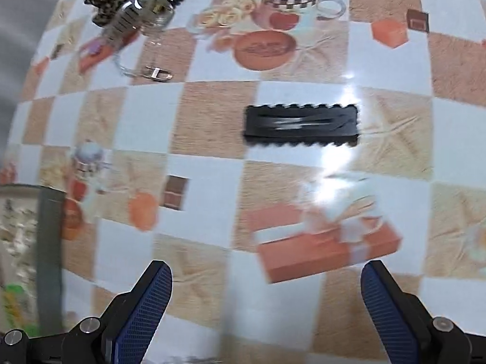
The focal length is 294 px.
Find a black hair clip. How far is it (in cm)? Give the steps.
Position in the image: (301, 126)
Endpoints: (243, 124), (357, 125)
Span in the image = √((357 - 243)² + (125 - 124)²) = 114 px
Actual span ≈ 7.9 cm
Distance = focal length × actual span / span in the image = 294 × 7.9 / 114 = 20.4 cm
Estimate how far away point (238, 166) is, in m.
0.211
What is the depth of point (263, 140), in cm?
20.9
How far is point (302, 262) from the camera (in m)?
0.190
